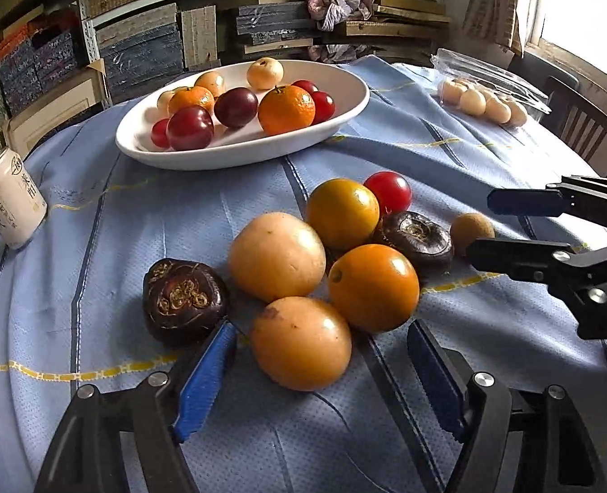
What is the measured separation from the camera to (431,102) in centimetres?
29.3

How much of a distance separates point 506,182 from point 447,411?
22.7 centimetres

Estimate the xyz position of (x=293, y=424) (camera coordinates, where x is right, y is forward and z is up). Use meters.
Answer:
(-0.005, 0.097, -0.073)

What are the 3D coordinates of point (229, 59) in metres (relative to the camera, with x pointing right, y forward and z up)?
(-0.384, 1.116, 0.929)

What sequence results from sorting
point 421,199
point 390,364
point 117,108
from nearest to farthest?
point 390,364, point 421,199, point 117,108

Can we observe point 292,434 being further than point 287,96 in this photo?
No

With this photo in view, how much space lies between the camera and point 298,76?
0.311 metres

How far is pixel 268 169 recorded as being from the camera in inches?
7.90

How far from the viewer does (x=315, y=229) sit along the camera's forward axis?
0.140 metres

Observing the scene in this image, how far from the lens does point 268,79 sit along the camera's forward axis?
291 millimetres

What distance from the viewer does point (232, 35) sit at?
1.052m

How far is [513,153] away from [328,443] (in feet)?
1.091

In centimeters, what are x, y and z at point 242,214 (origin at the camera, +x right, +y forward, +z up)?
(-3.9, 17.4, 2.0)

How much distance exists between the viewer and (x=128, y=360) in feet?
0.367

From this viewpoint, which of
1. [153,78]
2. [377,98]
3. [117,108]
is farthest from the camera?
[153,78]

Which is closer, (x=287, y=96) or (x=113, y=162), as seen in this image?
(x=287, y=96)

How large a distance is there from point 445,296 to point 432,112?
0.255m

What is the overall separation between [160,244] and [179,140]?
87mm

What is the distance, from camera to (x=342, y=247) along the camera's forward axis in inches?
5.54

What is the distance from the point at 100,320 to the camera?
125 mm

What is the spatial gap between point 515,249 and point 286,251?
0.107 meters

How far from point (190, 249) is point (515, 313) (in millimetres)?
196
